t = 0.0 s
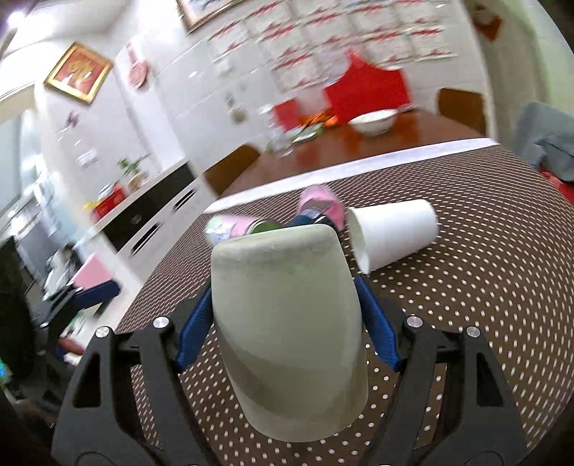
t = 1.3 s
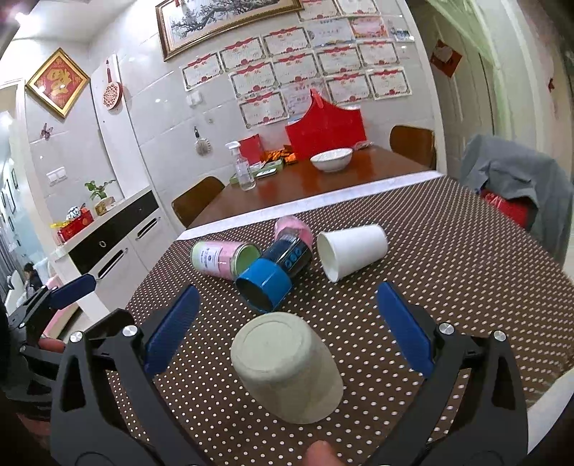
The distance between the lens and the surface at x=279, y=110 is 49 inches.
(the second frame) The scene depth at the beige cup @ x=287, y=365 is 4 inches.
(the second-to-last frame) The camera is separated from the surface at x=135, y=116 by 53 inches.
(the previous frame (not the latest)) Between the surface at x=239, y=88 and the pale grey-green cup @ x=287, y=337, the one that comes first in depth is the pale grey-green cup @ x=287, y=337.
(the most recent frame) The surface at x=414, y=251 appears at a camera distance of 12 inches.
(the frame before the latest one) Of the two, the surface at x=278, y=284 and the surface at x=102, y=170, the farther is the surface at x=102, y=170.
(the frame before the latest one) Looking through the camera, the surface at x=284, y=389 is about 3 inches away.
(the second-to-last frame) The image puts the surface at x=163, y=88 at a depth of 49 inches.
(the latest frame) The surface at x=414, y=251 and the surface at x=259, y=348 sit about 11 inches from each other.
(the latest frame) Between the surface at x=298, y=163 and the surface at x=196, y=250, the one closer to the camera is the surface at x=196, y=250.
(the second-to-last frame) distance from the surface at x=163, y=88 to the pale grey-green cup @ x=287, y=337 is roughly 71 inches
